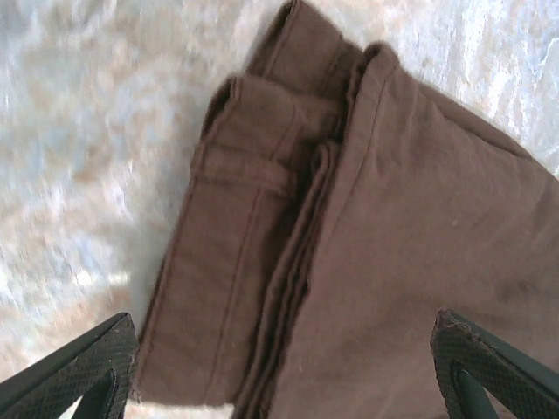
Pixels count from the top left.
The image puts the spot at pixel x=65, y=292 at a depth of 14.8 centimeters.
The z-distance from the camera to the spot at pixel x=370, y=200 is 16.7 centimeters.
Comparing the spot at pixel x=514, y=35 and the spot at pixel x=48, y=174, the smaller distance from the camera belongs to the spot at pixel x=48, y=174.
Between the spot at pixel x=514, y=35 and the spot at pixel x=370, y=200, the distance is 20.5 centimeters.
